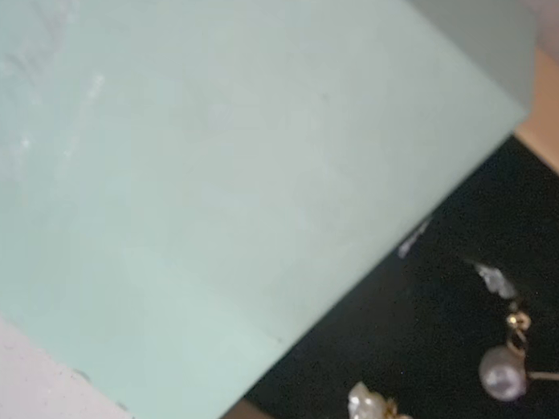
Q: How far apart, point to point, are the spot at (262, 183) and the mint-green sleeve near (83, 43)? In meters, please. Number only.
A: 0.027
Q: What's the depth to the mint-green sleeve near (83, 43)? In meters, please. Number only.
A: 0.066
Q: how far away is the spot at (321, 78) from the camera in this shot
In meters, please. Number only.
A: 0.059
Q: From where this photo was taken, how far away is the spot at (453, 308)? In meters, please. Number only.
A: 0.106
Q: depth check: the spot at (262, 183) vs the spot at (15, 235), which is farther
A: spot at (15, 235)
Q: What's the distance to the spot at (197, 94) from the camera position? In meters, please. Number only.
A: 0.064
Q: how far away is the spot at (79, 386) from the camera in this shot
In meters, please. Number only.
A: 0.183
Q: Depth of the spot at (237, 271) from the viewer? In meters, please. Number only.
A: 0.077
